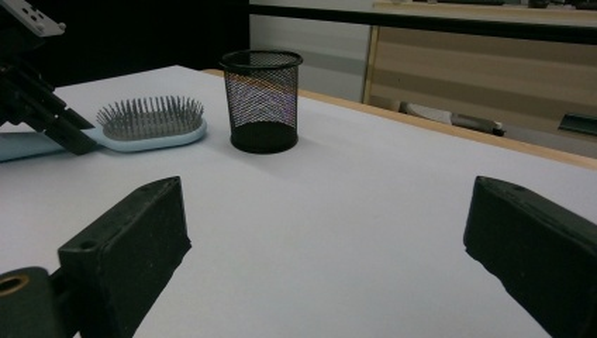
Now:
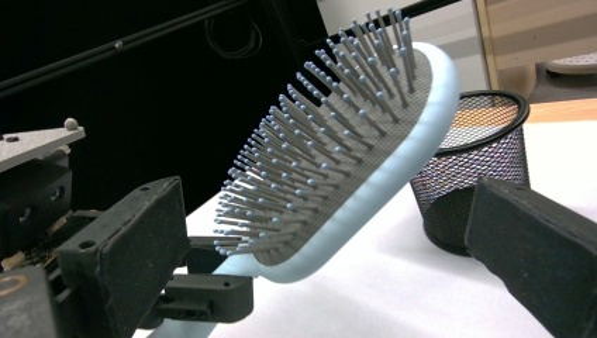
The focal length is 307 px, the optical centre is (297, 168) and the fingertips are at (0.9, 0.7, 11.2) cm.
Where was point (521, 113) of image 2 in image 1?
[298, 61]
